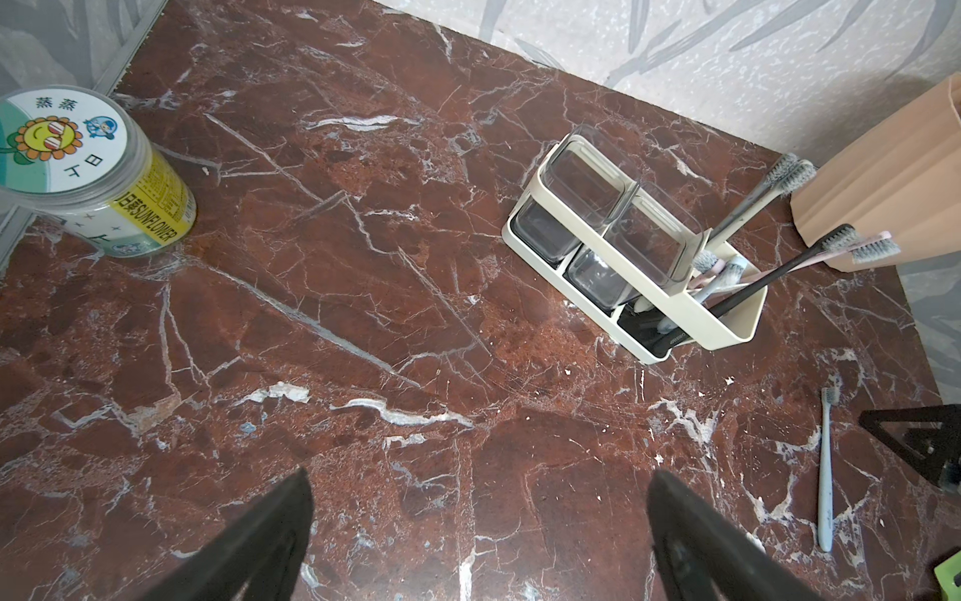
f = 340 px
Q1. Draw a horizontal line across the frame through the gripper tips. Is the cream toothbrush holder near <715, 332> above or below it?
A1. above

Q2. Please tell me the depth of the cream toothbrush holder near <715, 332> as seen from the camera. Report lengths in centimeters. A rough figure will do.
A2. 29 centimeters

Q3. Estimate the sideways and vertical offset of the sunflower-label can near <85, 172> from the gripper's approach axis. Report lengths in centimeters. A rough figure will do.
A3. left by 25 centimeters, up by 6 centimeters

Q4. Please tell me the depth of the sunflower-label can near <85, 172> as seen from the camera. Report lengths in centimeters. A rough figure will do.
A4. 21 centimeters

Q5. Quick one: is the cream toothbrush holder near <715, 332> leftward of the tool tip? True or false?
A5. false

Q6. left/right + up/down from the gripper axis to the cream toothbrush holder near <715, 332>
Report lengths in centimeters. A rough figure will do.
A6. right by 21 centimeters, down by 7 centimeters

